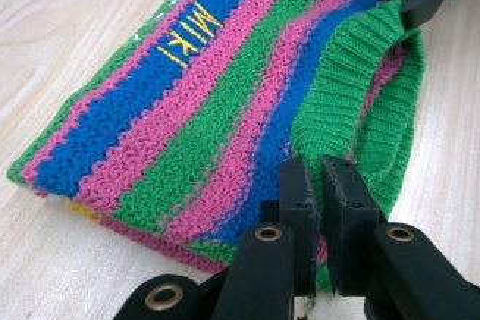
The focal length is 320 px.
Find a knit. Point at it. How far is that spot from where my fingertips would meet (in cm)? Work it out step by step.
Where the fingertips would meet: at (313, 184), depth ≈ 11.4 cm
Knit: at (266, 75), depth ≈ 12.6 cm
Forward = object depth − fingertip depth = 12.6 − 11.4 = 1.2 cm
Right of the fingertips ≈ -1.7 cm
Down from the fingertips ≈ -4.2 cm
Straight-line distance = √(forward² + right² + down²) = √(1.2² + (-1.7)² + (-4.2)²) = 4.7 cm
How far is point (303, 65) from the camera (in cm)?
12.9
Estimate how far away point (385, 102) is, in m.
0.134
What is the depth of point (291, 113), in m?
0.117
